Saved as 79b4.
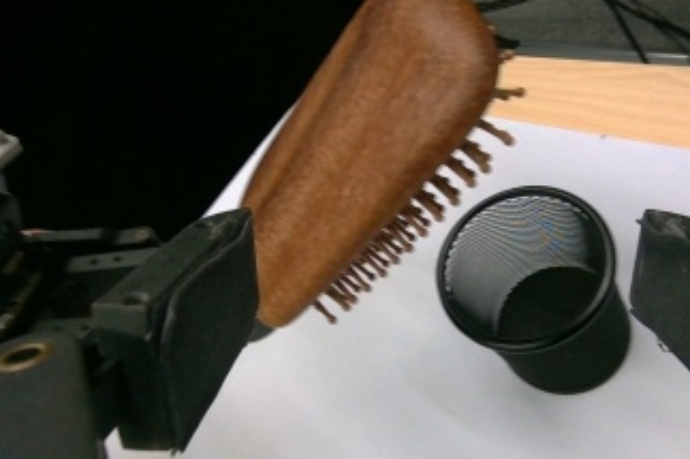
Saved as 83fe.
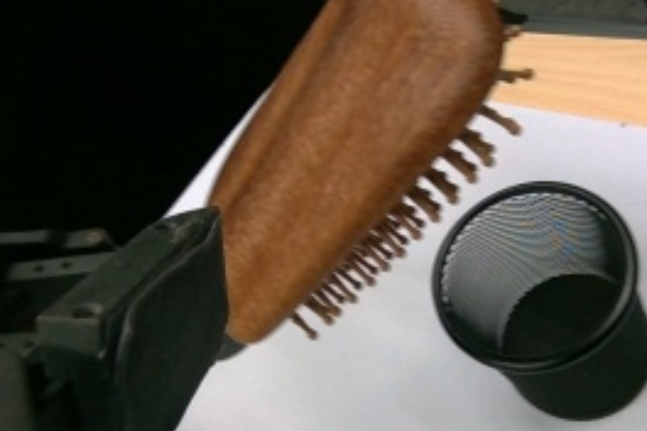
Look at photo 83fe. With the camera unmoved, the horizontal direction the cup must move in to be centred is left.
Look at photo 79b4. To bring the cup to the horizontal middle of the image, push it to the left.
